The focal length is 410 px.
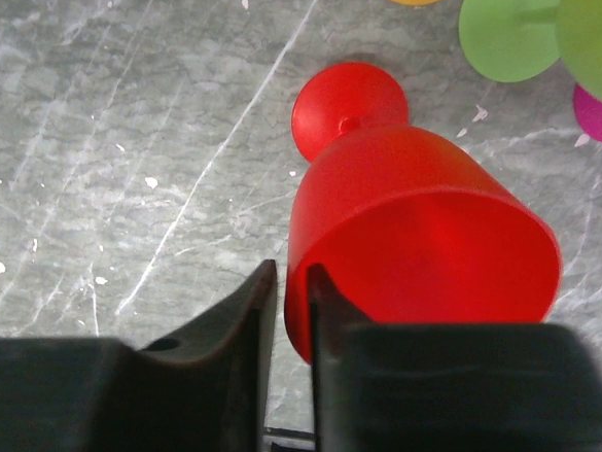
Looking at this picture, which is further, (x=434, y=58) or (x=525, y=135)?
(x=525, y=135)

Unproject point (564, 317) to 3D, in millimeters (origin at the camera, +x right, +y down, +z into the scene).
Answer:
(224, 78, 338)

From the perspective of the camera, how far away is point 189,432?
53mm

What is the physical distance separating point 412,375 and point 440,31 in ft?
0.855

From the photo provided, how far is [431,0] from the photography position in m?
0.234

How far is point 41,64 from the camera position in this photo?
0.813 ft

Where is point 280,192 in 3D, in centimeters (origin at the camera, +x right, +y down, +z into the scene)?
(-1.4, -2.4, 28.6)

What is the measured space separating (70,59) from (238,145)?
113 millimetres

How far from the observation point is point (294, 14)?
0.782ft

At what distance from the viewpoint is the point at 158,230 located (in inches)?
11.67

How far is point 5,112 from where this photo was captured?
10.22 inches

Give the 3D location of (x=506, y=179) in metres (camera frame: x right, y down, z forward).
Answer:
(0.147, -0.033, 0.285)

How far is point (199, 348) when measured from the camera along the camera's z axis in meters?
0.071

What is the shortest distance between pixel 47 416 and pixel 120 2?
0.868 ft

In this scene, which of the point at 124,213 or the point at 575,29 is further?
the point at 124,213

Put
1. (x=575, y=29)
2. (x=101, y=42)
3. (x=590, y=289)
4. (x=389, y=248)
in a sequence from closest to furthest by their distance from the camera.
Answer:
(x=575, y=29)
(x=389, y=248)
(x=101, y=42)
(x=590, y=289)

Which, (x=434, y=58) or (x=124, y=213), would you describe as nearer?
(x=434, y=58)

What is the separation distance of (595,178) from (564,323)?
131 mm

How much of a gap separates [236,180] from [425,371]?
0.260 m

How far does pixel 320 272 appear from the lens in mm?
129

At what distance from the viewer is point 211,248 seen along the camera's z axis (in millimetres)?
303

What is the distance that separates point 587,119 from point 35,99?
0.362 m

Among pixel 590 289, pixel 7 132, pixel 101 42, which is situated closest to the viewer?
pixel 101 42
